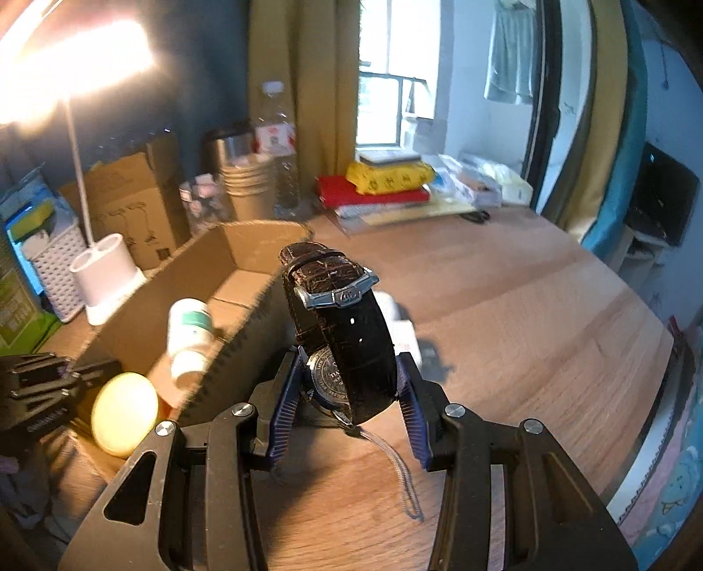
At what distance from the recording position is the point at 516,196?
18.51 inches

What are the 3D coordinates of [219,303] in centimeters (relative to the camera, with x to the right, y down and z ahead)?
(-13.9, 1.7, 27.3)

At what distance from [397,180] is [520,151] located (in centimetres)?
205.2

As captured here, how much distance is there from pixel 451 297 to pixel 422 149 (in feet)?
7.039

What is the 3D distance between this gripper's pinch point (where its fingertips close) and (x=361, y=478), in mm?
93

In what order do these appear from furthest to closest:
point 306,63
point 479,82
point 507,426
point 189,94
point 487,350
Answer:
point 479,82 → point 306,63 → point 189,94 → point 487,350 → point 507,426

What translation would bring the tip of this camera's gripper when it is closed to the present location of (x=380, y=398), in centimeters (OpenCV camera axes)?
(1.1, 0.5, -3.4)

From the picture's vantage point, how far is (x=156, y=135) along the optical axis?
28.9cm

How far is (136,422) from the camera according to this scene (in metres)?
0.101

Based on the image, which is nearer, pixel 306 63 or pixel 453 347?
pixel 453 347

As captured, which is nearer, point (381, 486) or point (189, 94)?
point (381, 486)

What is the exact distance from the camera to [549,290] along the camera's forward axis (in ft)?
0.932

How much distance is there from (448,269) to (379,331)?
264 millimetres

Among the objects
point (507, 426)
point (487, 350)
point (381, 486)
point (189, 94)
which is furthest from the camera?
point (189, 94)

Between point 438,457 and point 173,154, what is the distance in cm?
45.7

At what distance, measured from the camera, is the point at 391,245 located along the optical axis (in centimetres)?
36.2

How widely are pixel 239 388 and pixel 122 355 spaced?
0.405 ft

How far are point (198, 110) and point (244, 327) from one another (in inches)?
14.56

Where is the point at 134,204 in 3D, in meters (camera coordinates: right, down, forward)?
(-0.282, -0.110, 0.264)

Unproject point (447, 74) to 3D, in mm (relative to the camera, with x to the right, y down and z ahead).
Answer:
(806, -1731, 1577)

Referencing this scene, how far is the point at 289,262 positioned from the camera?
0.320ft

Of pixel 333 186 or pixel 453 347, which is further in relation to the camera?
pixel 333 186

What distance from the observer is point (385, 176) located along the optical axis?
1.295 feet

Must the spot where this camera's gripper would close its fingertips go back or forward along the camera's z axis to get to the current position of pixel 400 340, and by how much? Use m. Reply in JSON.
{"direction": "forward", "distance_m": 0.077}

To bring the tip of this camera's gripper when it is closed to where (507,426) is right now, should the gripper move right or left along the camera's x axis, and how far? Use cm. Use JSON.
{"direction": "right", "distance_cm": 5.2}

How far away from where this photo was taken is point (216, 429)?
2.61 inches

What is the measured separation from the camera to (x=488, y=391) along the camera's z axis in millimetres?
194
